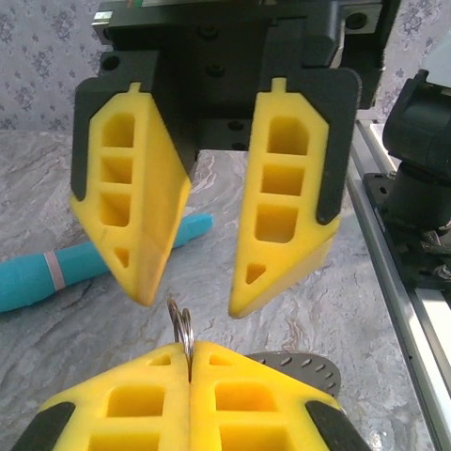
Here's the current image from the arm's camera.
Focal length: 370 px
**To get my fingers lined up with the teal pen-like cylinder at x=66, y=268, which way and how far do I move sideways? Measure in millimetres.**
108 millimetres to the left to line up with the teal pen-like cylinder at x=66, y=268.

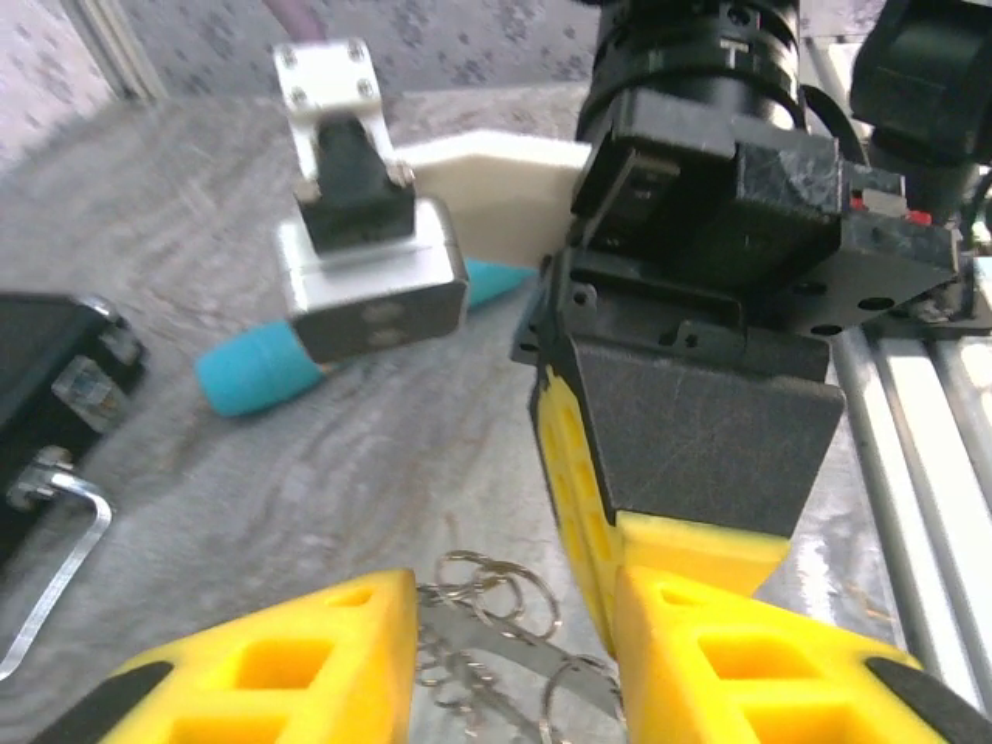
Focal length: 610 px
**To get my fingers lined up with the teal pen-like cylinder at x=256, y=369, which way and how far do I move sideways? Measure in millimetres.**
140 millimetres to the left to line up with the teal pen-like cylinder at x=256, y=369.

